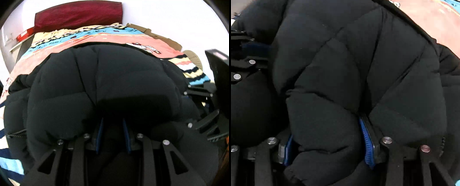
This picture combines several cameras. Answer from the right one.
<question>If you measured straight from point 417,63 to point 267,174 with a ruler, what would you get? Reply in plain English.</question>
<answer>I get 0.140 m.</answer>
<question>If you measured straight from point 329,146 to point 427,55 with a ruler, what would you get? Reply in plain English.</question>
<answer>I get 0.121 m.</answer>
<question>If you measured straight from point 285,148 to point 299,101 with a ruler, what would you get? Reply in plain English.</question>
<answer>I get 0.033 m.</answer>
